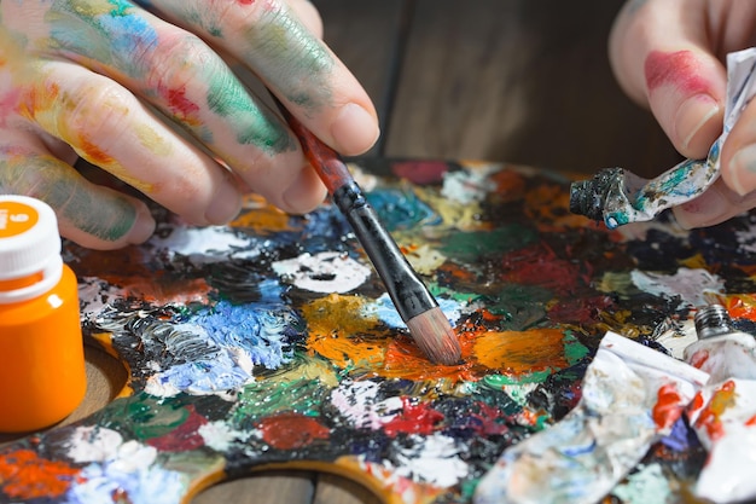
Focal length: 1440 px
Distance of the paintbrush near (382, 250) relative to the white paint blob near (324, 272)?
3.1 cm.

Planning a pinch grasp: is the metal ferrule of brush near (384, 254) narrower than the 2 cm finger gap?
Yep.

Estimate depth: the white paint blob near (324, 272).
40.7 cm.

Report the depth value at the paintbrush near (382, 250).
38.2 cm.

How far does the white paint blob near (324, 272) extend at its longest?
2.7 cm.

What length does the metal ferrule of brush near (384, 254) have?
4.0 cm.

